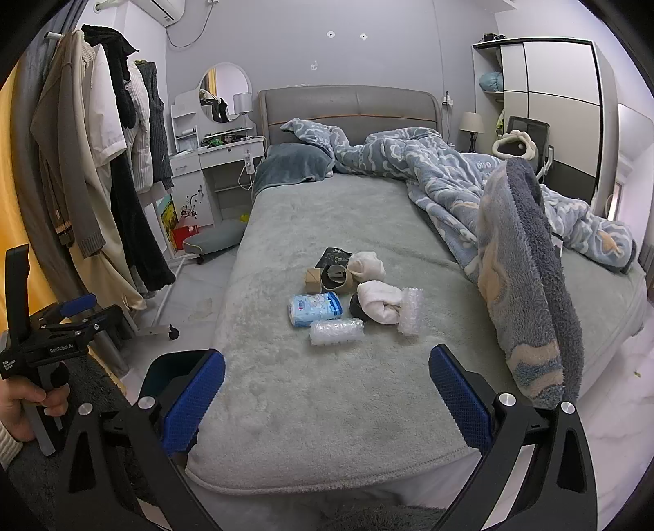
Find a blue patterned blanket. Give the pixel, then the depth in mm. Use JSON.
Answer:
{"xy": [523, 286], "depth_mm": 202}

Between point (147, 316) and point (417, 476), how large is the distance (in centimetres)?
129.3

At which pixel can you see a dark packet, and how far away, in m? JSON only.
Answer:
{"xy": [335, 256], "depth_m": 0.473}

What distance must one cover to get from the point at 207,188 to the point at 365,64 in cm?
167.9

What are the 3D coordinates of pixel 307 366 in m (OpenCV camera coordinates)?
(-0.023, 0.110, 0.289)

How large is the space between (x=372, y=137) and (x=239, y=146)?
953 millimetres

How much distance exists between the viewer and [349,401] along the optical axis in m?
0.244

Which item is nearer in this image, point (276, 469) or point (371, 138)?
point (276, 469)

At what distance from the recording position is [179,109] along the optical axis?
1.433 m

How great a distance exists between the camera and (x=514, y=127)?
1.421 metres

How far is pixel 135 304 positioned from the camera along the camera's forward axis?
648 mm

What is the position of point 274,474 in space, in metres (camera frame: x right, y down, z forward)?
(-0.050, 0.191, 0.181)

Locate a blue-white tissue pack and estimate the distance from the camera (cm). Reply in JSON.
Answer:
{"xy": [314, 309], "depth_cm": 35.2}

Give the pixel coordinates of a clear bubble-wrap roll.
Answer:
[336,331]

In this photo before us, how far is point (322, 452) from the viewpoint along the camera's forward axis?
19.9 centimetres

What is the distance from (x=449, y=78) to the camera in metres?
1.660

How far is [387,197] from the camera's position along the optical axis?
85.6cm

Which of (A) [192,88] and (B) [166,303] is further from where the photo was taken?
(A) [192,88]

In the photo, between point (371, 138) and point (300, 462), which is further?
point (371, 138)

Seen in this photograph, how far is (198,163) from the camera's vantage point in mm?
1500

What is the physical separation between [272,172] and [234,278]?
837 mm
